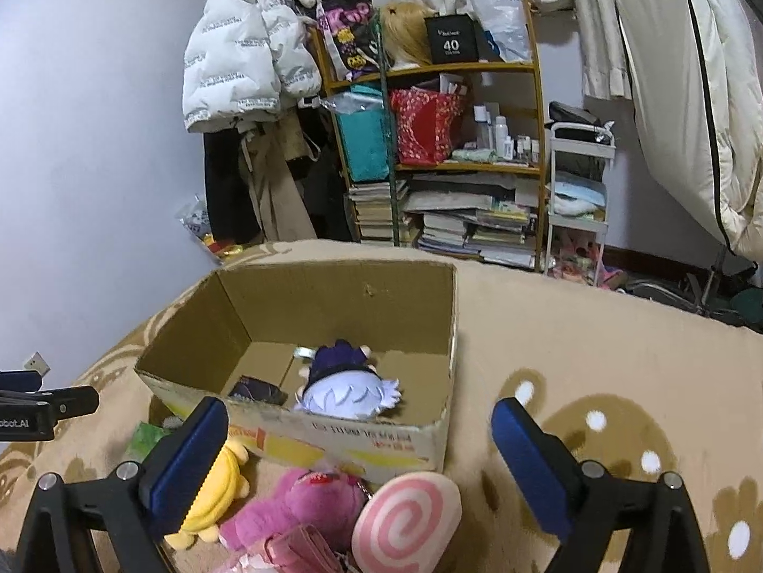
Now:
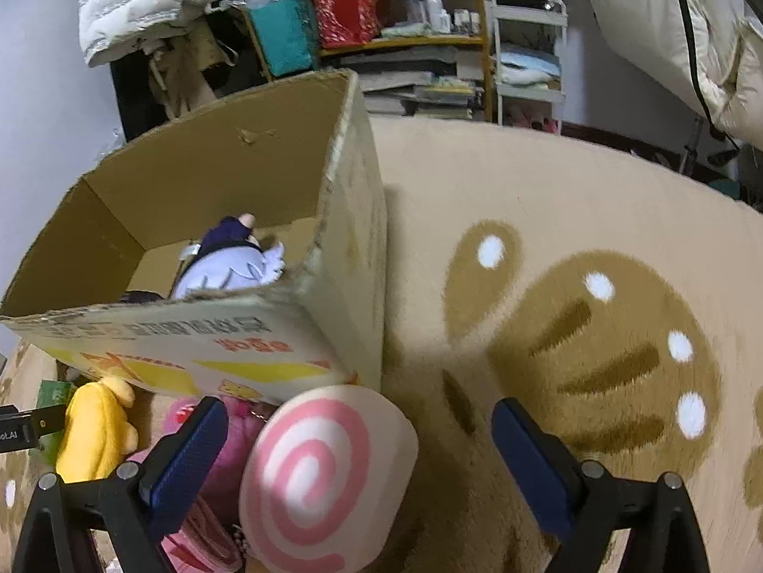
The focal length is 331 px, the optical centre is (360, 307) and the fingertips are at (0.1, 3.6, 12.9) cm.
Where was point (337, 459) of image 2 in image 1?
[423, 512]
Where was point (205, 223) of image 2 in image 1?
[316, 337]
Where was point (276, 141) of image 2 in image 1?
[390, 298]
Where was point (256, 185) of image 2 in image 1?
[367, 323]
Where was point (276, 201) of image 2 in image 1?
[380, 336]
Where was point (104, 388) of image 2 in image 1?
[227, 448]
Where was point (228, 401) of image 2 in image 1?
[340, 474]
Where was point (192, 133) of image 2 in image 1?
[323, 275]
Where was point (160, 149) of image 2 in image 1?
[293, 278]
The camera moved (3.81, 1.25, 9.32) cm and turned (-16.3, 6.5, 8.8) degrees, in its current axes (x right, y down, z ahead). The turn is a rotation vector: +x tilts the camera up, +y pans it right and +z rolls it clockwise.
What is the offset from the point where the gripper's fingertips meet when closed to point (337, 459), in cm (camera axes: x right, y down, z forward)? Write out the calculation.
In image 1: (423, 512)
Lens distortion: too large to triangulate
Depth by eye ≈ 10.0 cm
Right of the camera ≈ -0.8 cm
Down from the camera ≈ 5.0 cm
Offset = (right, down, depth) - fingertips = (-0.8, 5.0, 10.0) - (0.1, 3.6, 12.9) = (-0.9, 1.4, -2.9) cm
Would closing now pinch that exact spot? maybe
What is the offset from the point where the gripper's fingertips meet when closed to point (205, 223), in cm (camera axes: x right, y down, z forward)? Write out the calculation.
In image 1: (316, 337)
Lens distortion: too large to triangulate
Depth by eye ≈ 24.2 cm
Right of the camera ≈ -12.6 cm
Down from the camera ≈ -6.9 cm
Offset = (right, down, depth) - fingertips = (-12.6, -6.9, 24.2) - (0.1, 3.6, 12.9) = (-12.7, -10.5, 11.3) cm
Would closing now pinch that exact spot? no
